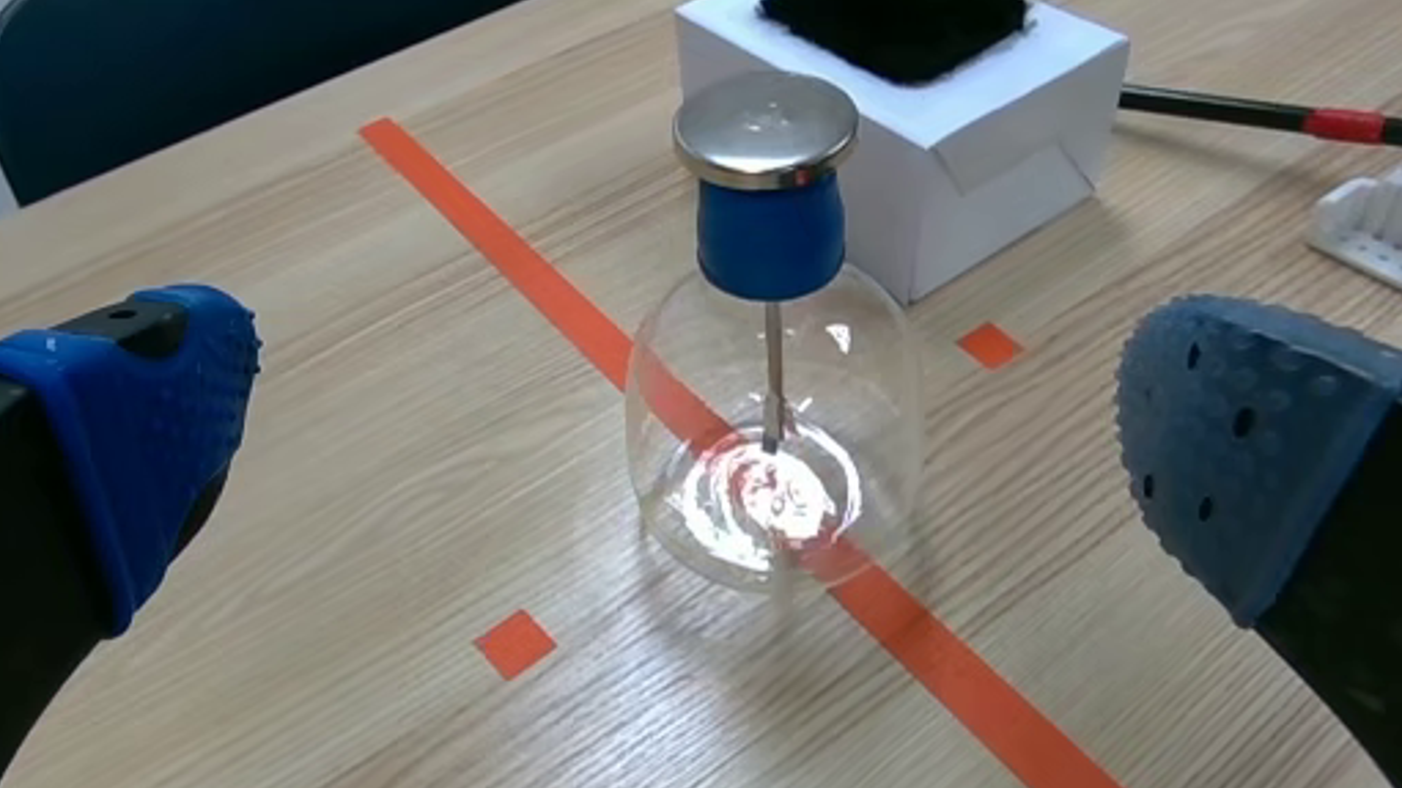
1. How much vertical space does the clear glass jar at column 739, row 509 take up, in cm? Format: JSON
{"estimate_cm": 10.1}
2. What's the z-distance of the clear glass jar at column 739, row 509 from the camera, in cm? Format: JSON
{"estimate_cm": 31.5}
